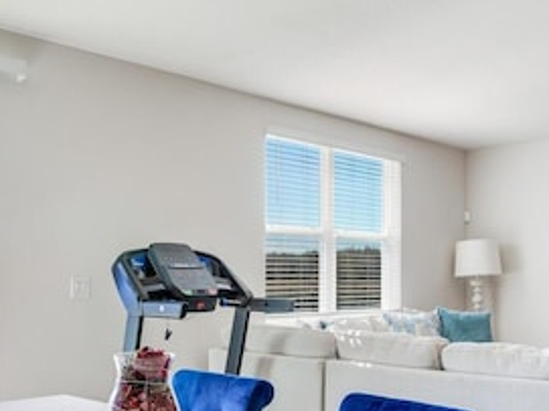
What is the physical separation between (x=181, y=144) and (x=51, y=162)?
3.08ft

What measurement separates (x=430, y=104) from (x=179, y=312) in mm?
2948

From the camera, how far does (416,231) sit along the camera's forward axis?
6.62 meters

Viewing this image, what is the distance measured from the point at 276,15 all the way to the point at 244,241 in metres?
1.84

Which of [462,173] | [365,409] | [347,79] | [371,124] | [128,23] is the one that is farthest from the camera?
[462,173]

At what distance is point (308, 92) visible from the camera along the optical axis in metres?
5.06

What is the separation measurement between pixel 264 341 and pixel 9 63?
80.1 inches

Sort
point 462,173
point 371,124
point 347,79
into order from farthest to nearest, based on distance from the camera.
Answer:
point 462,173 → point 371,124 → point 347,79

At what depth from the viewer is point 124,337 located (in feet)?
12.7

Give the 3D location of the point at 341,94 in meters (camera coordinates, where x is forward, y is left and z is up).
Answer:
(5.11, -0.47, 0.76)

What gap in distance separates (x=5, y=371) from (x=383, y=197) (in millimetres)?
3793

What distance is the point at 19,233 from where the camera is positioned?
12.5ft

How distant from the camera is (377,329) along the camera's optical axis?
200 inches

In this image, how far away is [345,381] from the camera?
3628mm

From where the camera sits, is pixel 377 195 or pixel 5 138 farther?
pixel 377 195

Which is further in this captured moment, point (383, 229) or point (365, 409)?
point (383, 229)

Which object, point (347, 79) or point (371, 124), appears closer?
point (347, 79)

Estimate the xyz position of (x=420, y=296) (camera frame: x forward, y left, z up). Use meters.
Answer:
(6.58, -1.35, -0.86)

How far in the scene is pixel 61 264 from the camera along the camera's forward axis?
156 inches

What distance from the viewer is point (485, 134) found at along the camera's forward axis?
6.58 metres

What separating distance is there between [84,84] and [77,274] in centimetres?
110

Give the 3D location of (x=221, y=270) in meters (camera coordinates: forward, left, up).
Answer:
(4.01, 0.30, -0.37)

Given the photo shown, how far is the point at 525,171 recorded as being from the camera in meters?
6.96
